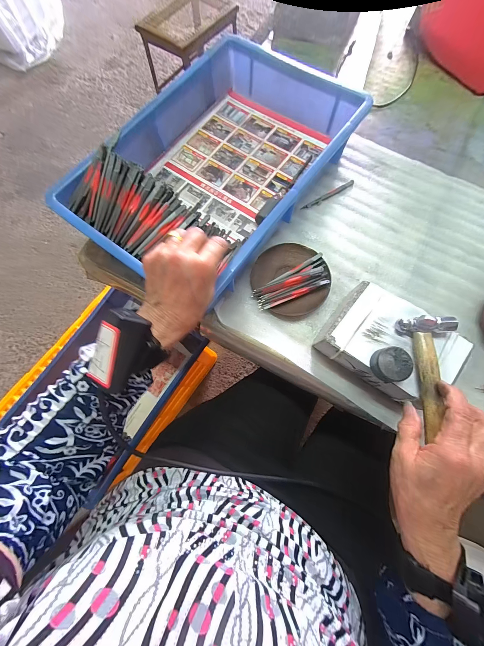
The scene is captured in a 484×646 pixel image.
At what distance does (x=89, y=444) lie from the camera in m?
0.26

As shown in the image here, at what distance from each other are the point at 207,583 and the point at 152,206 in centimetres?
39.4

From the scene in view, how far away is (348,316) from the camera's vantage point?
0.31 metres

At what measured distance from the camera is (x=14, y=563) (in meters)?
0.17

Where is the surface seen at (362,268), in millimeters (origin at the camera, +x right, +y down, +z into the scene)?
(189, -86, 387)

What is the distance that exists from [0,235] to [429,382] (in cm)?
151.0

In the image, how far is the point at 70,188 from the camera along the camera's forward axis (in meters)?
0.35

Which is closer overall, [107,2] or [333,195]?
[333,195]

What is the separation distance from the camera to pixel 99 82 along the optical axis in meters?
1.29

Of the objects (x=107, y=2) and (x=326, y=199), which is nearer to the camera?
(x=326, y=199)

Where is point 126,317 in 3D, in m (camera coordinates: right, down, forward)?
(-0.093, -0.004, 0.198)

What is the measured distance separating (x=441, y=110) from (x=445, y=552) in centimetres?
68.8

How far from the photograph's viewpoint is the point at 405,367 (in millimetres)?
268

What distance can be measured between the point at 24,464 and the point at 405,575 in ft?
1.17

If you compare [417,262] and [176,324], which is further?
[417,262]

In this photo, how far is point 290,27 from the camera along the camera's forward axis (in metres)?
0.53

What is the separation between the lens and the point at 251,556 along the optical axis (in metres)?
0.22

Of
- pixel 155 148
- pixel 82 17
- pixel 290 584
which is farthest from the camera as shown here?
pixel 82 17

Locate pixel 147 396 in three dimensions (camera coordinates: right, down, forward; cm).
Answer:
(-23.6, 18.2, 61.7)

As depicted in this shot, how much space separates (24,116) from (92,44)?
598 millimetres

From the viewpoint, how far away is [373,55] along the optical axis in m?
0.52

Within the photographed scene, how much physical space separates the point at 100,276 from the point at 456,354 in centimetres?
54.0

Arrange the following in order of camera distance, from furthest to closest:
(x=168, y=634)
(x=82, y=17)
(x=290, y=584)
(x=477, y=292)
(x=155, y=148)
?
(x=82, y=17) > (x=155, y=148) > (x=477, y=292) > (x=290, y=584) > (x=168, y=634)
